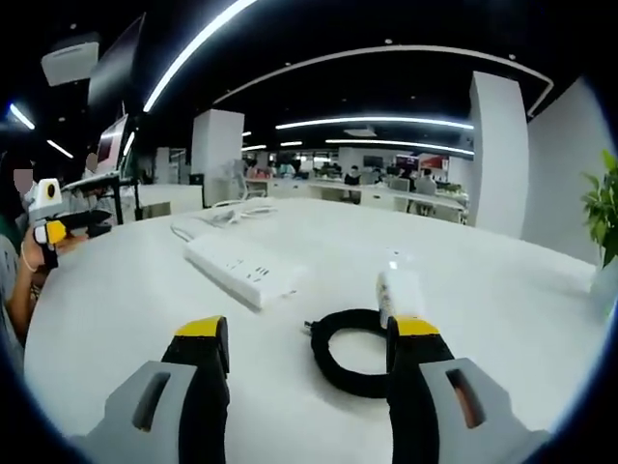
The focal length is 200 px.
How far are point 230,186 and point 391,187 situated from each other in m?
3.166

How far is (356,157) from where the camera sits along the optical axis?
4882 millimetres

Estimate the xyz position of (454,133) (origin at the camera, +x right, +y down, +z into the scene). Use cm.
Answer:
(368.6, -245.2, 368.9)

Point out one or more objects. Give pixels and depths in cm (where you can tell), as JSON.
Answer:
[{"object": "power strip", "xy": [240, 270], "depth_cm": 23.5}, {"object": "monitor", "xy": [111, 154]}, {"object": "charger", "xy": [398, 288], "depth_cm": 15.6}]

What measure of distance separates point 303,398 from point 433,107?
451.7 cm

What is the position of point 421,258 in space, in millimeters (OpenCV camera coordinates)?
(223, 52, 352)

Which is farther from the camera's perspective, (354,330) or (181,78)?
(181,78)

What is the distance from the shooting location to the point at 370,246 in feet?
1.367

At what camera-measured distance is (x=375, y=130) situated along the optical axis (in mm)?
4628

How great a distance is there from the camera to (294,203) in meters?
0.942

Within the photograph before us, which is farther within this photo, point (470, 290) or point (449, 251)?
point (449, 251)

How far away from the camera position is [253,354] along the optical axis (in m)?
0.145

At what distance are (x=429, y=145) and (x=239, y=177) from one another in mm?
4531

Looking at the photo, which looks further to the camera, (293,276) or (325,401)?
(293,276)

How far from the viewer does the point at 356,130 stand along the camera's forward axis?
4.475m

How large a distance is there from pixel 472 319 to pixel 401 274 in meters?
0.132

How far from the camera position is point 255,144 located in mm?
5039

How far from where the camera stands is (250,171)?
394.4 centimetres
